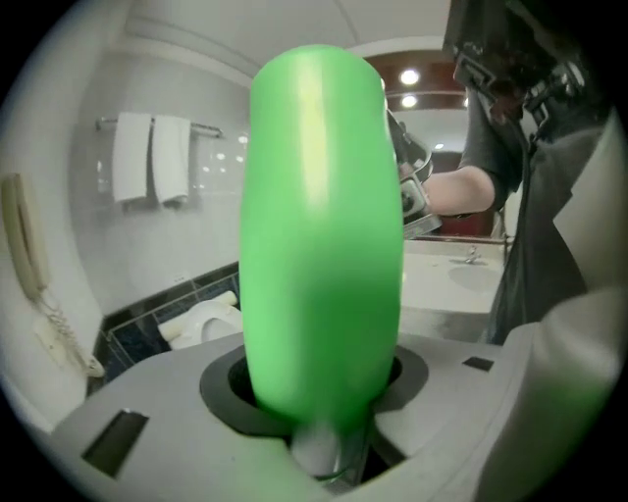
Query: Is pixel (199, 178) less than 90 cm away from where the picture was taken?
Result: Yes
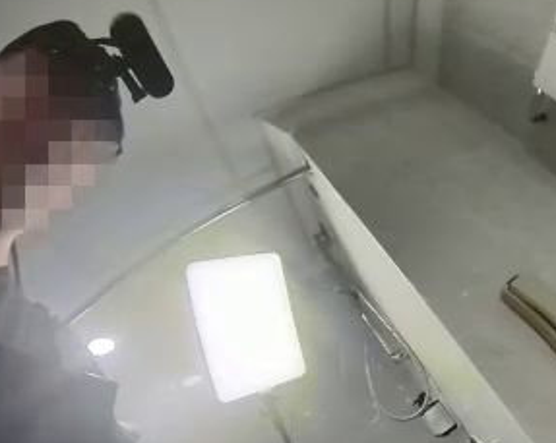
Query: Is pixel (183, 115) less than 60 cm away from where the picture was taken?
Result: No
